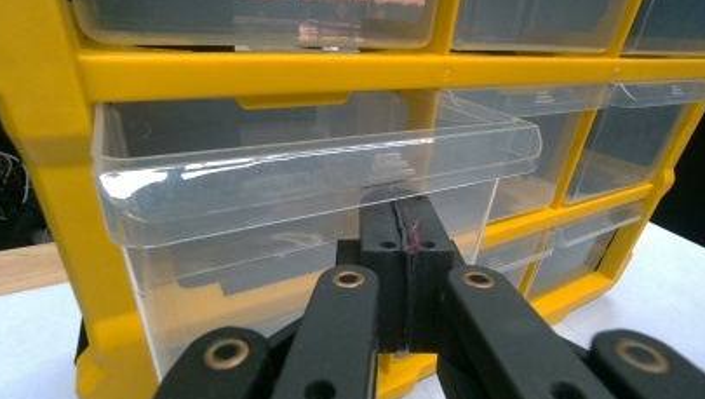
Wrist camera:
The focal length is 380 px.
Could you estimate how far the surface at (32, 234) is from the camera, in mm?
1395 mm
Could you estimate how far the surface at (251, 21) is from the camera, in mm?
111 mm
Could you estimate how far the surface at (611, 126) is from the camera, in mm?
232 mm
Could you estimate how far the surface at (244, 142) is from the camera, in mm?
131 mm
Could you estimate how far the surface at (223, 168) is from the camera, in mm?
70 mm
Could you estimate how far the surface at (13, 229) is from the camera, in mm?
1381 mm
